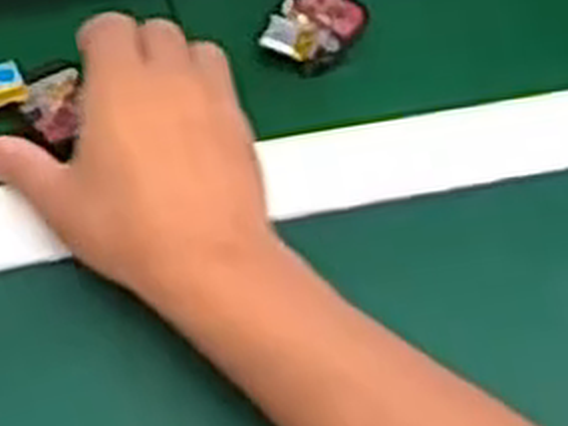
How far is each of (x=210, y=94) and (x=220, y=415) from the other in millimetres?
126

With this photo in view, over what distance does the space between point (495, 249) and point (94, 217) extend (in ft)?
0.570

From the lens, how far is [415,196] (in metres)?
0.604

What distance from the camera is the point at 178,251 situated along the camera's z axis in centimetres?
50.7

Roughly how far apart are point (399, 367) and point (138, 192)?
11.8 cm

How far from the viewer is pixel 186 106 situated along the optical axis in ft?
1.731

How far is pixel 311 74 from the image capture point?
626 millimetres

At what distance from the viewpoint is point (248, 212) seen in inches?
20.81

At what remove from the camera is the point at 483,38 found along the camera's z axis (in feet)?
2.139

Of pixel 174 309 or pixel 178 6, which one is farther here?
pixel 178 6

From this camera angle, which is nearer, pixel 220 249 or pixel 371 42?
pixel 220 249

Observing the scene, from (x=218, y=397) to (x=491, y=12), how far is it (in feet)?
0.822

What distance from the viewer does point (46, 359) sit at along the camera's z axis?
1.712 feet

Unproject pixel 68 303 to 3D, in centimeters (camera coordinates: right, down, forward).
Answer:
(-8.4, 3.5, 53.4)

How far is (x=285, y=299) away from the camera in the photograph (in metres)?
0.499

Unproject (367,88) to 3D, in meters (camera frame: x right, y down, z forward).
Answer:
(0.037, -0.056, 0.629)

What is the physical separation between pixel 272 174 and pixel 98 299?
116mm

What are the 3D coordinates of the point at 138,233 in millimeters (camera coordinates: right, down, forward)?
(-55, 8, 514)

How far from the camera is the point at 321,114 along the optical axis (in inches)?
24.58
